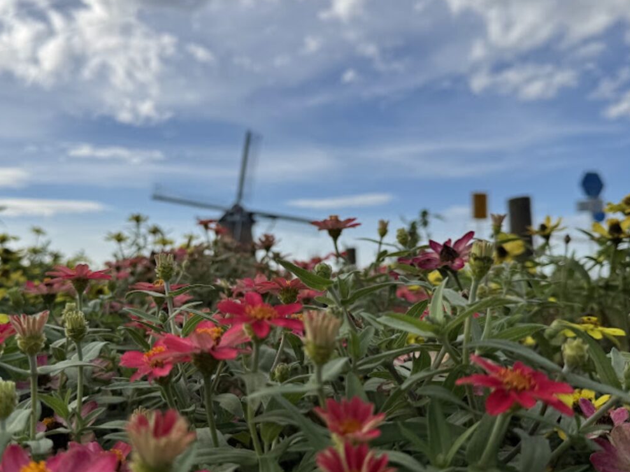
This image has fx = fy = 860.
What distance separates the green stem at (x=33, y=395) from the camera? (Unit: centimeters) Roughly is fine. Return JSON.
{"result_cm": 32}

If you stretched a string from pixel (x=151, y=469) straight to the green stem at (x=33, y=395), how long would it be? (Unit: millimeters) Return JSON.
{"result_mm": 97}

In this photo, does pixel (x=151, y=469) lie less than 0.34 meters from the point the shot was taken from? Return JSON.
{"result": true}

